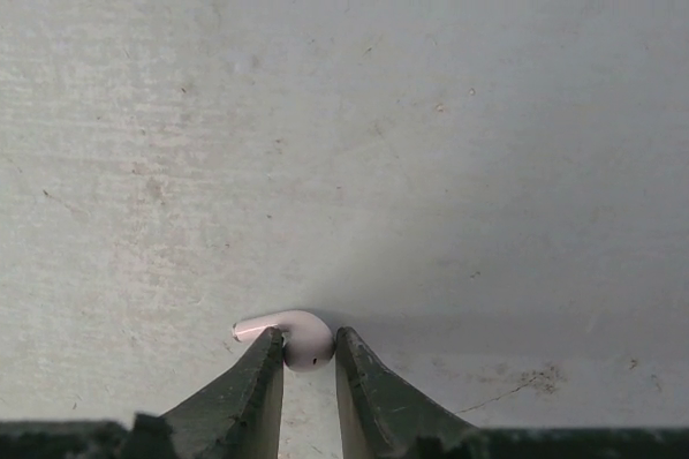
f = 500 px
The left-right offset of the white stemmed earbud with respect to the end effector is 0.1cm right.
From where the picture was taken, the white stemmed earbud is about 15.0cm away.
